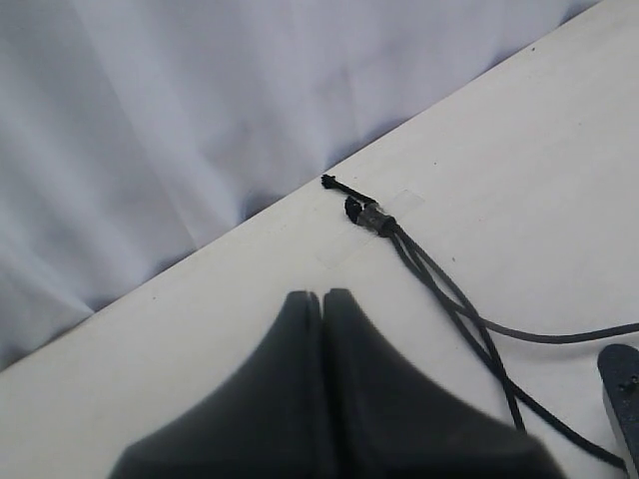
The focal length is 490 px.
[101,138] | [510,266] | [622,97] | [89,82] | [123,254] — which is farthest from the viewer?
[622,97]

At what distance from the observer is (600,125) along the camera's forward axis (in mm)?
606

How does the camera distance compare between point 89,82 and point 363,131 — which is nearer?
point 89,82

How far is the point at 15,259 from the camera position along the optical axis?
45.9 cm

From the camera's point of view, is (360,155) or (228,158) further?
(360,155)

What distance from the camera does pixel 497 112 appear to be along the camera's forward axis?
66.3cm

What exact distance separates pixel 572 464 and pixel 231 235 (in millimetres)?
408

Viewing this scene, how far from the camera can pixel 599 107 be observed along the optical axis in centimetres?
62.9

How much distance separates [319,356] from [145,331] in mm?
469

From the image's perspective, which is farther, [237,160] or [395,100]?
[395,100]

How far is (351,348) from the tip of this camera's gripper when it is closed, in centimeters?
3.5

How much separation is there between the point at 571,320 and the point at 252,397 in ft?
1.447

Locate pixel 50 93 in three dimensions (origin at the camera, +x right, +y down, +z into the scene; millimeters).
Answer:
(-220, -102, 409)

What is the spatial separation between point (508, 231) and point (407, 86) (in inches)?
9.84

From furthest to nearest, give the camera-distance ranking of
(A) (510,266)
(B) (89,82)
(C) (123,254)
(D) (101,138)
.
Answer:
(C) (123,254), (A) (510,266), (D) (101,138), (B) (89,82)

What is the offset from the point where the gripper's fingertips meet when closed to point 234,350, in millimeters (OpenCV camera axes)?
(-84, 100, 366)

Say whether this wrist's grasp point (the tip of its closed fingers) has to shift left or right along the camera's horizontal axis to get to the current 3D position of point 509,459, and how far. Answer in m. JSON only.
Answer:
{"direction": "right", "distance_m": 0.018}

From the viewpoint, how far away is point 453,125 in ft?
2.167

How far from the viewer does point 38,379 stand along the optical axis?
508 millimetres

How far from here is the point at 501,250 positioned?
50.4 centimetres

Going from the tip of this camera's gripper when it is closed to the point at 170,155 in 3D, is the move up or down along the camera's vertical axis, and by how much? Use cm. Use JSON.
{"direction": "up", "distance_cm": 9.5}

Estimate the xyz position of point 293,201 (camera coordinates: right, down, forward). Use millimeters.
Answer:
(-32, -20, 619)

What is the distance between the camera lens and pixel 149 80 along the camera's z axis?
0.450 meters

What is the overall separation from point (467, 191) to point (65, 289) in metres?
0.453

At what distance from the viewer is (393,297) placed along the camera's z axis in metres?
0.491

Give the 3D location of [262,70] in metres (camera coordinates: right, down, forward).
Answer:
(-0.058, -0.153, 0.514)

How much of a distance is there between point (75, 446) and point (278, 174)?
1.149 feet
